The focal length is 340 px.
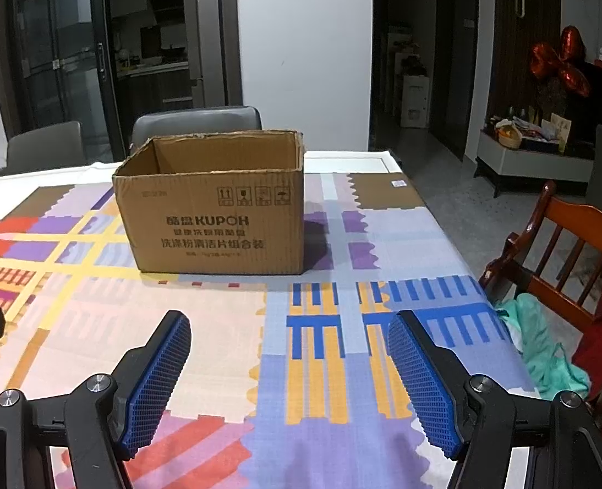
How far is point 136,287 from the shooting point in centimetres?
41.6

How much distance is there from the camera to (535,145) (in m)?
1.875

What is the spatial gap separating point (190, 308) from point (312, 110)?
1.283 metres

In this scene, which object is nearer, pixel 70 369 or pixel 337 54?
pixel 70 369

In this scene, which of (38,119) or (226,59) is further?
(38,119)

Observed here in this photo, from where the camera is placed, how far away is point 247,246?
0.408m

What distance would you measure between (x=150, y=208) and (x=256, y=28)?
122.7cm

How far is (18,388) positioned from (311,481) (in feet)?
1.087

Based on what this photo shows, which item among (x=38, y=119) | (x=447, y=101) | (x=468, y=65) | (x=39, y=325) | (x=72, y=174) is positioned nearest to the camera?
(x=39, y=325)

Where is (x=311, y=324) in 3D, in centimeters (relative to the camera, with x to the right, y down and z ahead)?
(1.2, 9.0, 37.2)

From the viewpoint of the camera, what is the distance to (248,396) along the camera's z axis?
0.297 meters

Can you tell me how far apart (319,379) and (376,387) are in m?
0.056

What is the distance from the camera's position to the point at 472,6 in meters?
2.012

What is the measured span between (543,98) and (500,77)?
1.387ft

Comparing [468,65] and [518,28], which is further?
[468,65]

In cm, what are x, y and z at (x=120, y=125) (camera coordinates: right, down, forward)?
(-96.9, -62.7, 155.7)

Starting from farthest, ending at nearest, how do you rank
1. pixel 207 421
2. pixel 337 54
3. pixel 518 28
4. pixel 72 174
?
pixel 518 28, pixel 337 54, pixel 72 174, pixel 207 421

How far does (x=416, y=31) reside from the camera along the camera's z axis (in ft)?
10.043

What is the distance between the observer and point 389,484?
0.221 meters

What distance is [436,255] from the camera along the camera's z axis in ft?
1.532

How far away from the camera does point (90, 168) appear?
794 millimetres

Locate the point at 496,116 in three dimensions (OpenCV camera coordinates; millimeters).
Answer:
(1468, -924, 2095)

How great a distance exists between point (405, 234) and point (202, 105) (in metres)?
1.519
